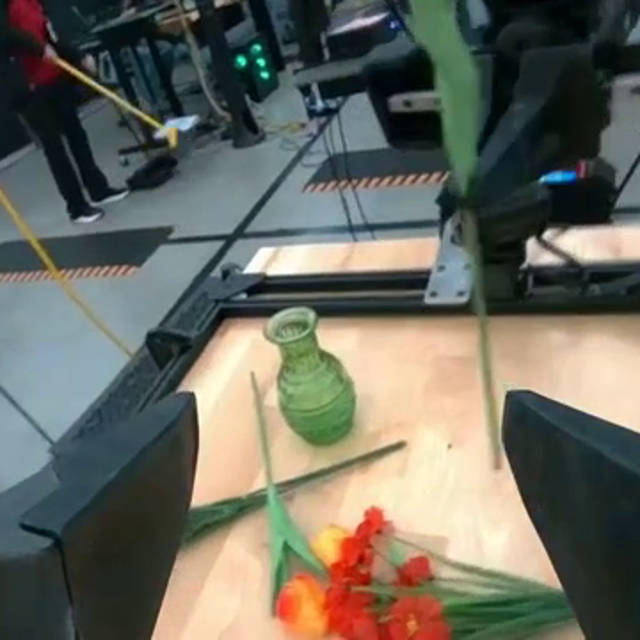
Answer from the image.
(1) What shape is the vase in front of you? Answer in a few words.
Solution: Rounded body, narrow neck, flared rim
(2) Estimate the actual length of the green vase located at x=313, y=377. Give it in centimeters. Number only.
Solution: 13.9
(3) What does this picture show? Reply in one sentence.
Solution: A green vase and red and orange flowers with green stems are on a light wooden tabletop between two dark gripper fingers, with a workshop-like room and a partly visible person in the background.
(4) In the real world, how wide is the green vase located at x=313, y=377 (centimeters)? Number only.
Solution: 6.5
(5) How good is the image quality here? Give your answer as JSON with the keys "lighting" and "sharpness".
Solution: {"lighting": "bright on the tabletop", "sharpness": "somewhat soft and blurry"}
